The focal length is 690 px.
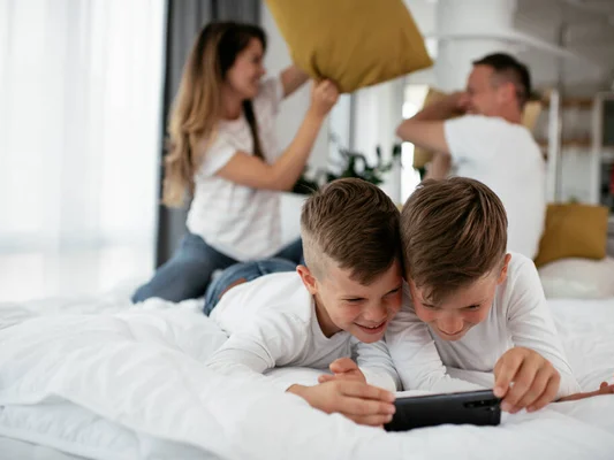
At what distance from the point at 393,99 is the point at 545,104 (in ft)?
3.47

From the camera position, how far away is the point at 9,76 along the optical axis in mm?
2417

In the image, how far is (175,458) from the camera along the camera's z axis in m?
0.78

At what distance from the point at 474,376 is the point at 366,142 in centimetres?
422

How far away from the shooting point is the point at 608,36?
192 inches

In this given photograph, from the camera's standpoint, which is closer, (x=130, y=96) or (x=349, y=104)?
(x=130, y=96)

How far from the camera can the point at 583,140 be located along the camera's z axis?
490cm

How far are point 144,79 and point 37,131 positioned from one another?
2.24 ft

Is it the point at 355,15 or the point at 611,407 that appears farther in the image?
the point at 355,15

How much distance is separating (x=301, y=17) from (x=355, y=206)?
3.53ft

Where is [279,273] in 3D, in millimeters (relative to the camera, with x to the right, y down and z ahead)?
(-65, 102, 1614)

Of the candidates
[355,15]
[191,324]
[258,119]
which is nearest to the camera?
[191,324]

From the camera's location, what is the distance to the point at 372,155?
5.34 metres

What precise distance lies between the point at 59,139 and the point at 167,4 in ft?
3.15

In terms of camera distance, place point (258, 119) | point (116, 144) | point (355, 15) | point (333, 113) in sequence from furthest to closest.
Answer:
point (333, 113) → point (116, 144) → point (258, 119) → point (355, 15)

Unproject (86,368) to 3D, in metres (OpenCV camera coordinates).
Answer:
(-0.29, 0.18, 0.90)

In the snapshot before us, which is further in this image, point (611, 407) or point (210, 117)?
point (210, 117)

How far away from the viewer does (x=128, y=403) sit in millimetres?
822

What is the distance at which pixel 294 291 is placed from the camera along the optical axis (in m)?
1.41

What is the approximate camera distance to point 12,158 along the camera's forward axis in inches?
97.2

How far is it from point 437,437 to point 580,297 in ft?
6.02

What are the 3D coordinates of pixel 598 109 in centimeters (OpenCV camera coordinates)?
(210, -87, 490)

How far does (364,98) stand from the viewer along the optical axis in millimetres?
5224
